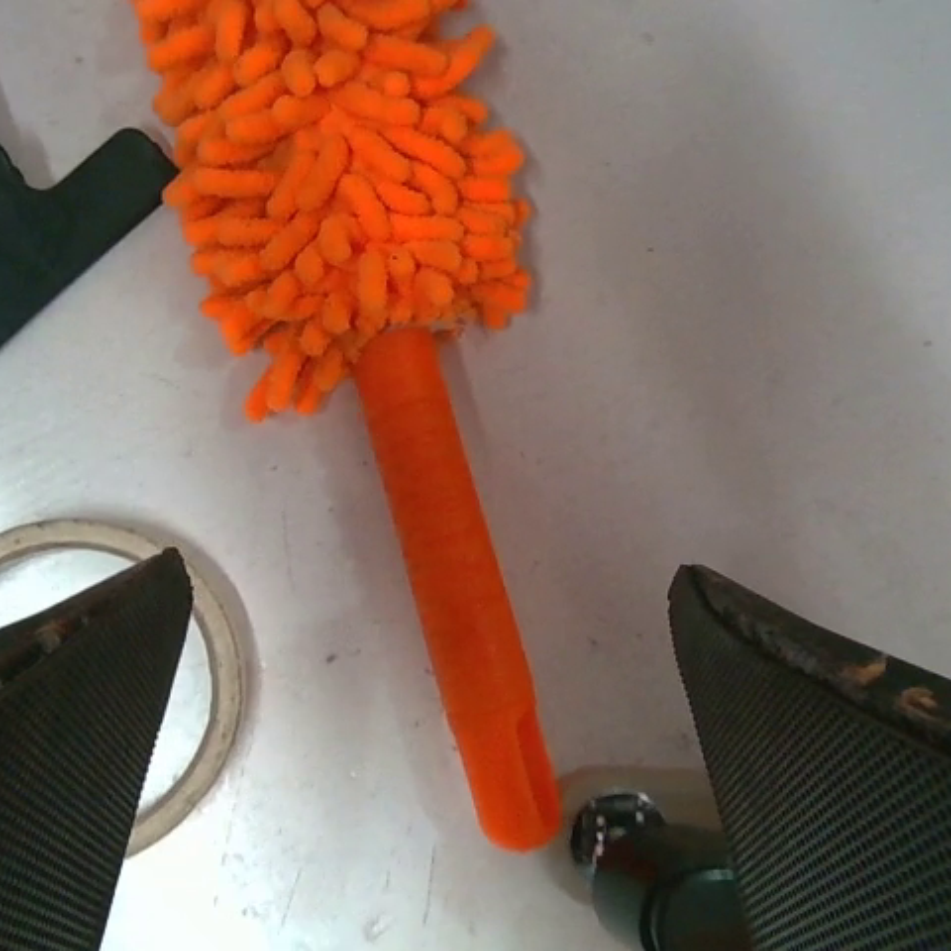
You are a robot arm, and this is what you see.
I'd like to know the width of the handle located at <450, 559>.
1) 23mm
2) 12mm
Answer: 1)
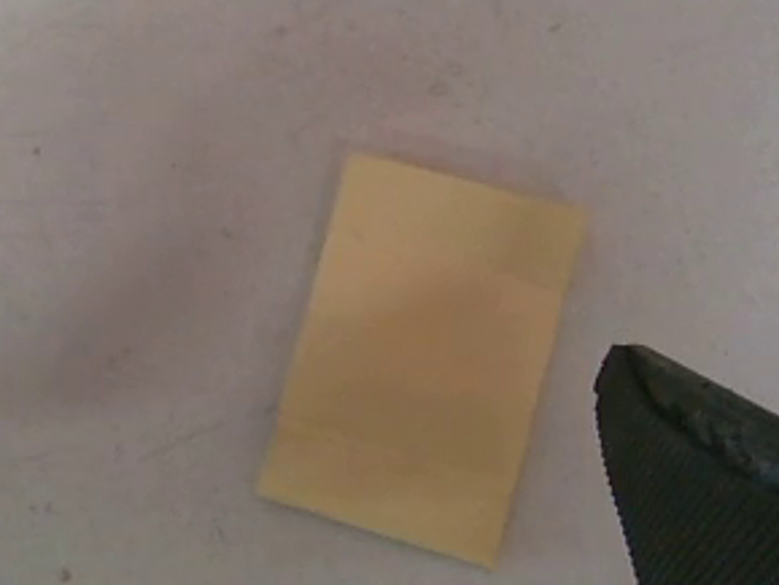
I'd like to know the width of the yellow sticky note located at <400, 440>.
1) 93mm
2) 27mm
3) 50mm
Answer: 3)
